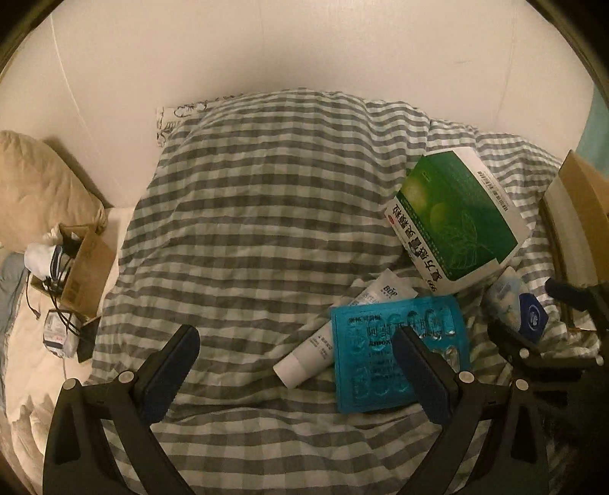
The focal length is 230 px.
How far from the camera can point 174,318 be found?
151 millimetres

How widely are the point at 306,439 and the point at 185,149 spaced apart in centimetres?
24.8

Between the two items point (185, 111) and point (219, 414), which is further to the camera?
point (185, 111)

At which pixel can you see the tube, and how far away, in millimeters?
(315, 352), 135 millimeters

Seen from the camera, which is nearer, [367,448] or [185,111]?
[367,448]

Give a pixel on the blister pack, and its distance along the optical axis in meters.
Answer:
(365, 342), 0.130 meters

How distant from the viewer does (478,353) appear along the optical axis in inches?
4.75

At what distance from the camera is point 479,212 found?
0.360 feet

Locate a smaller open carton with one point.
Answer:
(82, 274)

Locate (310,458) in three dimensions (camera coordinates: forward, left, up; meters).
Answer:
(0.085, -0.007, -0.098)

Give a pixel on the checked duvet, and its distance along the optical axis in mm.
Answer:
[247,213], 182 mm

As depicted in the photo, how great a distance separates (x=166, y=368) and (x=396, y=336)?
0.100m

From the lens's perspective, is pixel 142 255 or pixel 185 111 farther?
pixel 185 111

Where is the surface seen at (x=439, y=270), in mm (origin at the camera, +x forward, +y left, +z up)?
(148, -104, -8)

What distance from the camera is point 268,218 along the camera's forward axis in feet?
0.598

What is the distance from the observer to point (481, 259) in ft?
0.360

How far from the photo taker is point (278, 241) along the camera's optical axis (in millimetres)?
180

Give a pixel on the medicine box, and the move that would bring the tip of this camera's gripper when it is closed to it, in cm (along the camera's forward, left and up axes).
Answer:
(458, 217), offset (-1.3, -10.0, 6.1)

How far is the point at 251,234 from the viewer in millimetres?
180

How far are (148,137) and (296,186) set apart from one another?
13.30 inches

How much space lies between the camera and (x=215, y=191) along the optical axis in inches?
7.21

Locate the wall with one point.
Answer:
[266, 45]

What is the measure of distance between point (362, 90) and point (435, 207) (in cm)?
23.8
